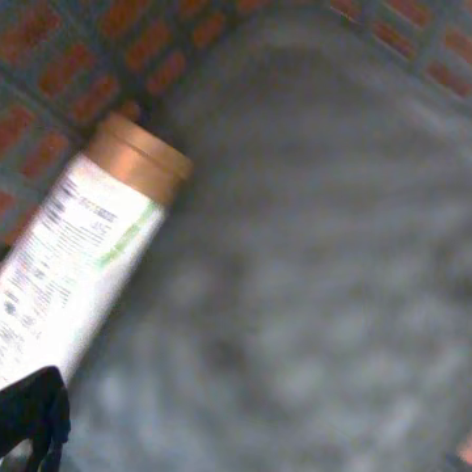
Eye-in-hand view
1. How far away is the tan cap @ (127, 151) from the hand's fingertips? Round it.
About 16 cm
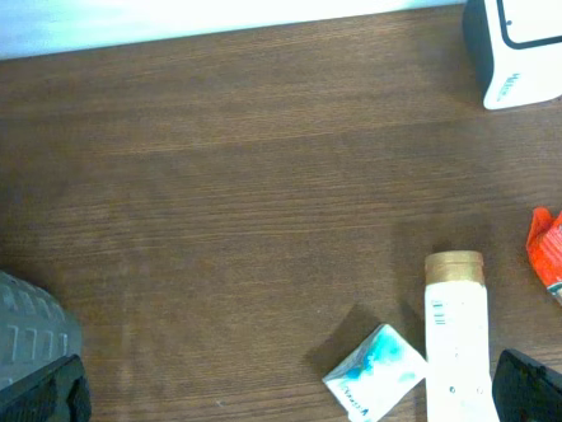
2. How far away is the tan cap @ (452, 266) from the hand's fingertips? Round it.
About 29 cm
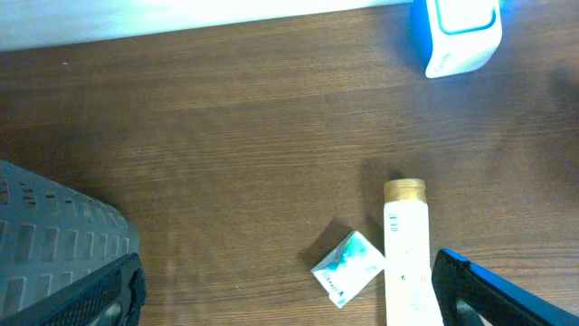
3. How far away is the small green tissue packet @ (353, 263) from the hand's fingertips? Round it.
About 26 cm
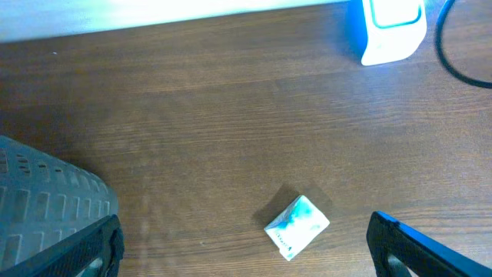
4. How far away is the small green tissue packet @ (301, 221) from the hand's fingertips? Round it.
About 26 cm
